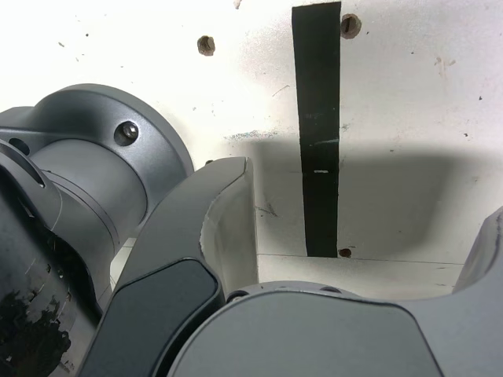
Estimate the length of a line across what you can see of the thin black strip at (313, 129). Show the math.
Actual size ≈ 2.0 cm
Edge pixels: (299, 129), (339, 129)
Size in the image = 339 - 299 = 40 px
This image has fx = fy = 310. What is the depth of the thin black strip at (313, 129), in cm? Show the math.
Depth = focal length × actual size / size in the image = 310 × 2.0 / 40 = 15.5 cm
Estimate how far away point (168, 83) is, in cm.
15.8
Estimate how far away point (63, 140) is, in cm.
15.7
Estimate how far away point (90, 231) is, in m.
0.13
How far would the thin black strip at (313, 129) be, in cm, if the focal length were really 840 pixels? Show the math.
Depth = focal length × actual size / size in the image = 840 × 2.0 / 40 = 42.0 cm
